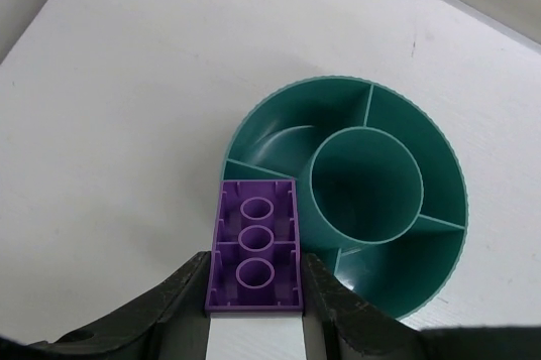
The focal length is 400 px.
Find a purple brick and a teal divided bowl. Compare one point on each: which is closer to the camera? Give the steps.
Purple brick: at (254, 277), depth ≈ 13.7 cm
Teal divided bowl: at (373, 166), depth ≈ 23.9 cm
Comparison: 13.7 < 23.9
Closer: purple brick
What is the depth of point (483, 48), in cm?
37.6
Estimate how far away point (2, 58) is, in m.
0.305
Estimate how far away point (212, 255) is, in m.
0.141
